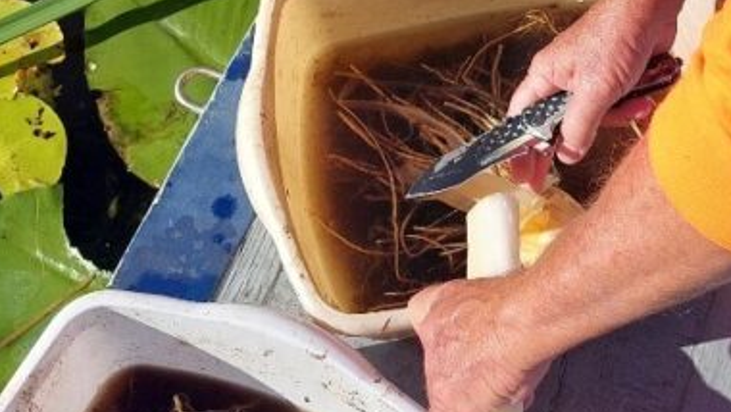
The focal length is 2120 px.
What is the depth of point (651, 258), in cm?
107.0
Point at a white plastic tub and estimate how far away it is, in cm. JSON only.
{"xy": [404, 16], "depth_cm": 144.7}
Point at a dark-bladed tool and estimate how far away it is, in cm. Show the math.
Pixel: (528, 131)
Edges: (404, 197), (680, 60)
Size in the image = sqrt((680 - 404)**2 + (197 - 60)**2) = 308 px
Real size ~ 19.4 cm
Distance from the camera = focal length * real size / size in the image = 2120 * 19.4 / 308 = 133.5 cm
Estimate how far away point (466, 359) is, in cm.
118.2
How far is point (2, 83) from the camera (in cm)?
171.9
